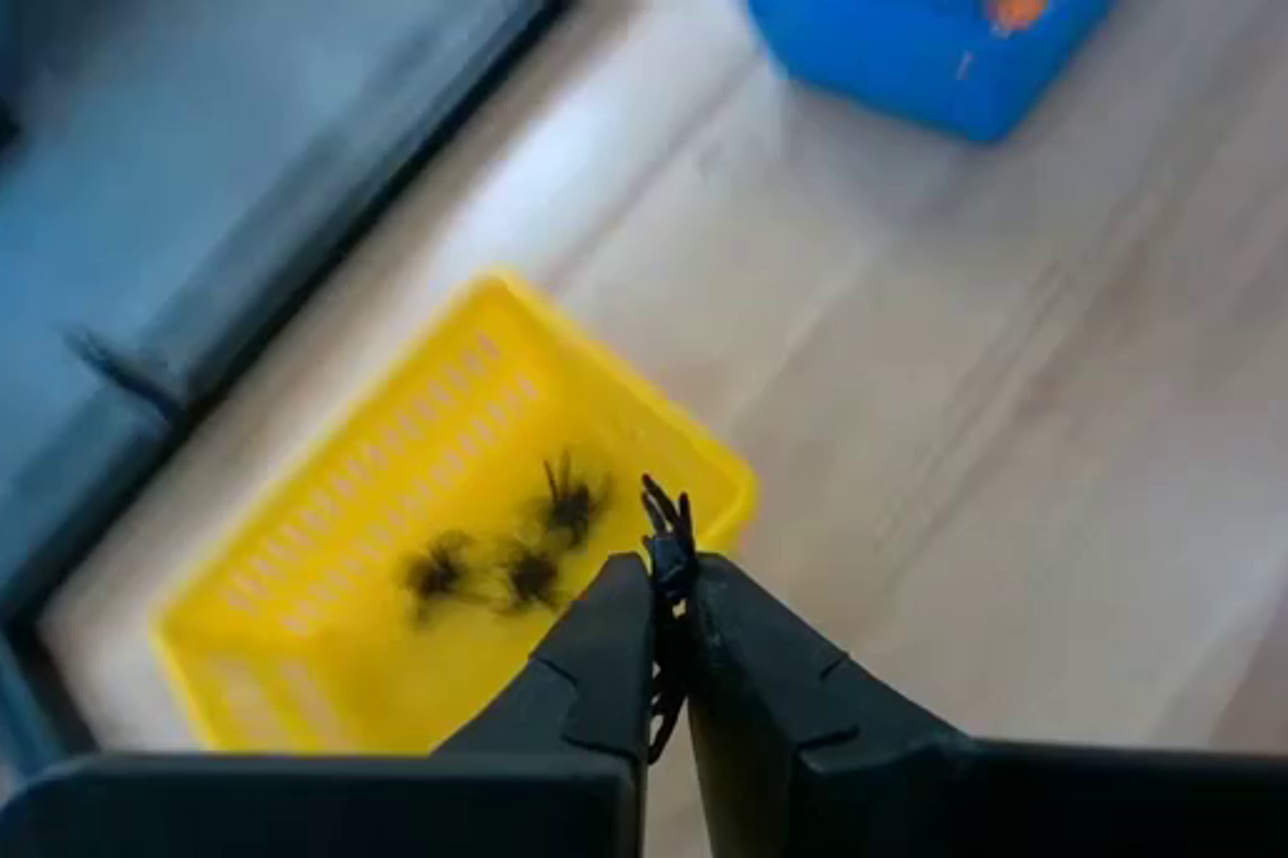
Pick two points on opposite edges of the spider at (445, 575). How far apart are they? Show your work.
Real size ~ 2.3 cm
Edges: (409, 586), (472, 568)
Size in the image = sqrt((472 - 409)**2 + (586 - 568)**2) = 66 px
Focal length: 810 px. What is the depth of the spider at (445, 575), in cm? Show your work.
Depth = focal length * real size / size in the image = 810 * 2.3 / 66 = 28.2 cm
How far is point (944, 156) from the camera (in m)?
0.269
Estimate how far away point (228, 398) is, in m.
0.345
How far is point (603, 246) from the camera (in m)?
0.307
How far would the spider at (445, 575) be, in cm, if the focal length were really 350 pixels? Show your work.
Depth = focal length * real size / size in the image = 350 * 2.3 / 66 = 12.2 cm
